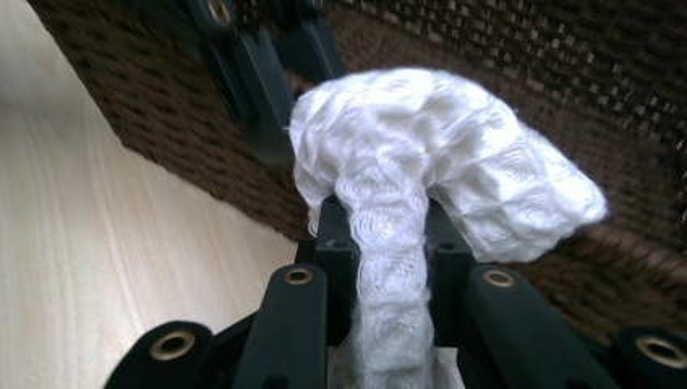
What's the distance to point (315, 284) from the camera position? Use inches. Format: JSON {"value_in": 2.7}
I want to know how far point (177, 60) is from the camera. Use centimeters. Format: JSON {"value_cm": 13.8}
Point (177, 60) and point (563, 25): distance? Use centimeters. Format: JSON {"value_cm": 30.0}
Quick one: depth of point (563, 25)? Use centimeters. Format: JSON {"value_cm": 28.7}
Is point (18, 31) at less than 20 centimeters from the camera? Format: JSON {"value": false}
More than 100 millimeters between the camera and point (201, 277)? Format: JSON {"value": true}
